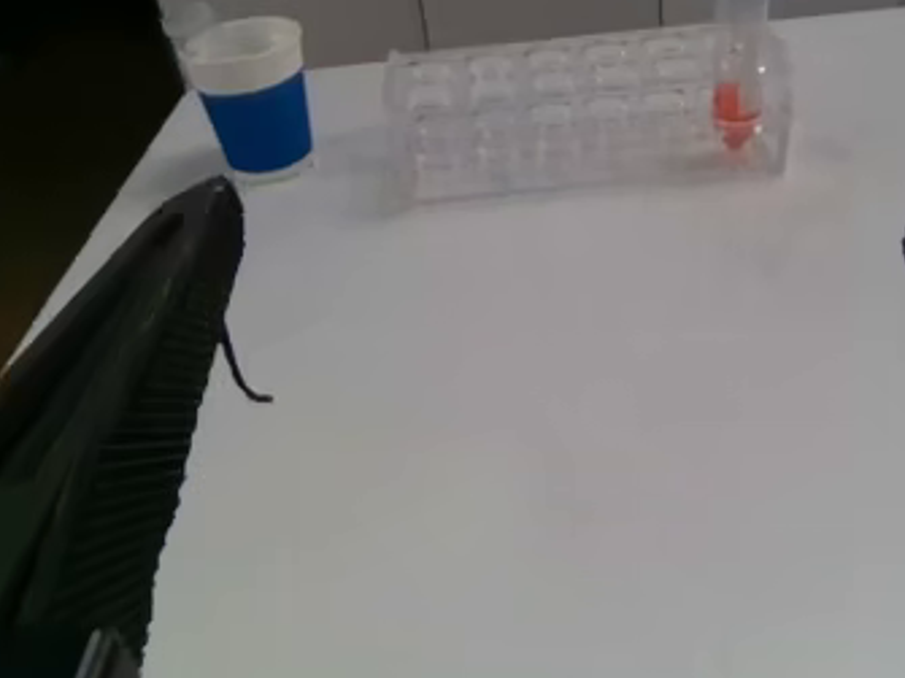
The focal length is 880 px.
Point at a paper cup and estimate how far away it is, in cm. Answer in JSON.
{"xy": [241, 58], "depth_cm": 53.1}
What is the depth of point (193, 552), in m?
0.34
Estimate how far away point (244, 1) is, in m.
1.32
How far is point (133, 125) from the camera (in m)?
2.56
